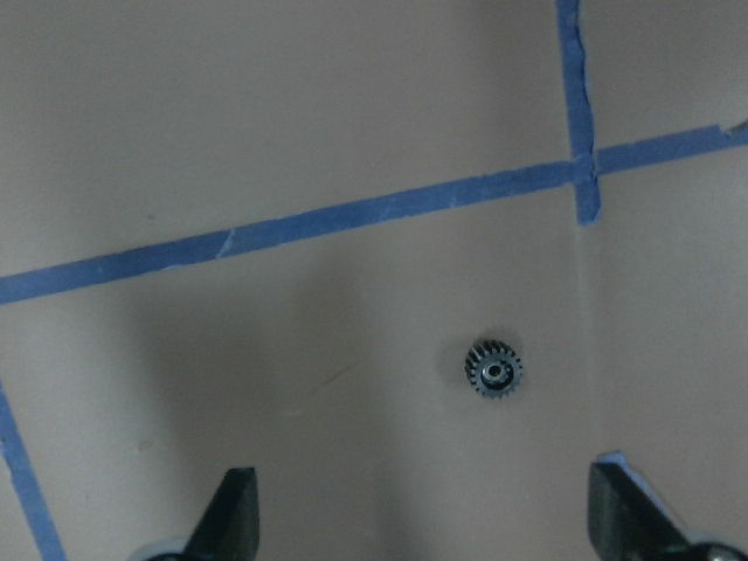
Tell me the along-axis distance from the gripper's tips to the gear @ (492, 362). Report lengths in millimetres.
61 millimetres.
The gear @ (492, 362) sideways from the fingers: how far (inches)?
1.3 inches to the right.
